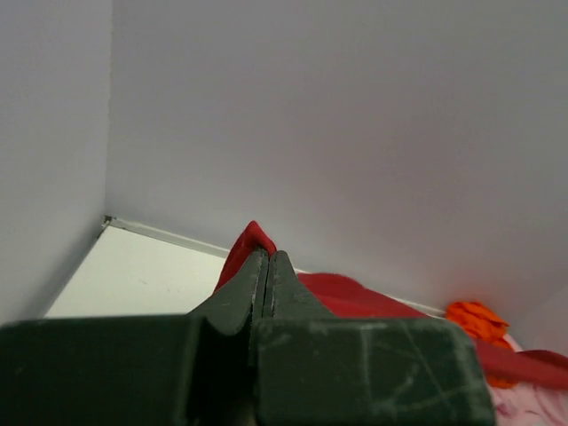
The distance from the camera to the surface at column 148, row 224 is 33.6 inches.
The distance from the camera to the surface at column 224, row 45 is 22.3 inches.
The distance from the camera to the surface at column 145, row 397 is 1.2 inches.
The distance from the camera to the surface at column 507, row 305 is 37.9 inches.
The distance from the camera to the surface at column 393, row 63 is 22.2 inches.
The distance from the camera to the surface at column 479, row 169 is 27.0 inches.
